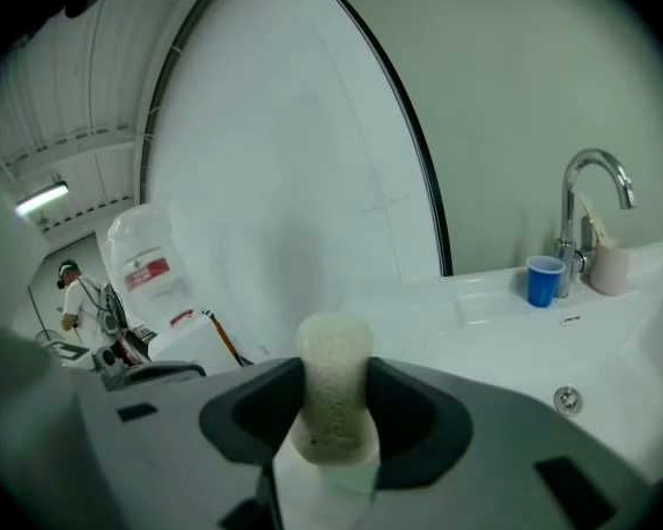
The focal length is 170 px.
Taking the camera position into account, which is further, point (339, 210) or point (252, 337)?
point (252, 337)

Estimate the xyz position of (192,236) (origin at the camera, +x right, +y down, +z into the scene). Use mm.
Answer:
(-1005, -214, 1068)

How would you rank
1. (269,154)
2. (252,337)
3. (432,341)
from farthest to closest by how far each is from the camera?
(252,337) → (269,154) → (432,341)

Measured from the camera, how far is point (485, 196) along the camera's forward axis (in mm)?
351

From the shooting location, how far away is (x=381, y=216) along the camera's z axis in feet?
1.290

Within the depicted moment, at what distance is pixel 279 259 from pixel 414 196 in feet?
1.609

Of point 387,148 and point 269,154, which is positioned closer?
point 387,148

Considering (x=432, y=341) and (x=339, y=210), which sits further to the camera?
(x=339, y=210)

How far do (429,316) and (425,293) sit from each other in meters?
0.061

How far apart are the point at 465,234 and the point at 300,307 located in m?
0.611

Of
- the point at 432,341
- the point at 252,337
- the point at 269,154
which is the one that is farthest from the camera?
the point at 252,337

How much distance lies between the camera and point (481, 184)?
0.346 metres

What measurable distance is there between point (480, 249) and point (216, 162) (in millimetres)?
1041

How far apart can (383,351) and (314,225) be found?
0.373 metres

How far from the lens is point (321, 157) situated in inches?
16.24

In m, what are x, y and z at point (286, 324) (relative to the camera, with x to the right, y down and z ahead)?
(-0.211, 0.278, 0.776)

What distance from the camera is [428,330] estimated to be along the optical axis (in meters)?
0.308

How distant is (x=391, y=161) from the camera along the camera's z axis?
0.335m

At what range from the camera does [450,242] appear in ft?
1.405

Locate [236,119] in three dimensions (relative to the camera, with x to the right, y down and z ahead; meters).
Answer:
(-0.352, -0.548, 0.502)

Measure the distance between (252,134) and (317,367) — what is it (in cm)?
69.4

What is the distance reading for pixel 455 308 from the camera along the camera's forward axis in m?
0.318

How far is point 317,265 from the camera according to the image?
0.548 metres
